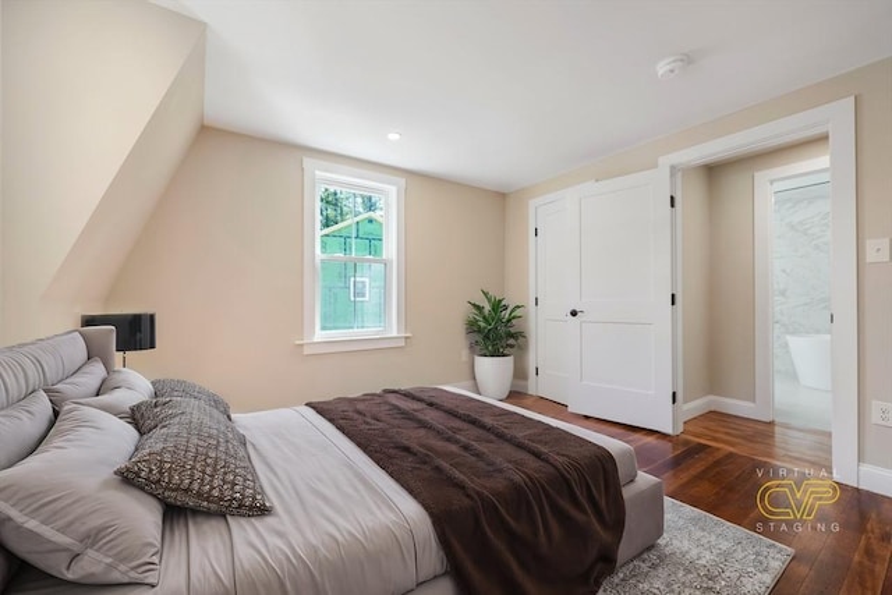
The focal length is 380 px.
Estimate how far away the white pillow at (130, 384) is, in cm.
157.7
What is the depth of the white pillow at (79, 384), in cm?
136.2
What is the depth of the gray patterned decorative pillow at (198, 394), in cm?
173.7
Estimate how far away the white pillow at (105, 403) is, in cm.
130.1
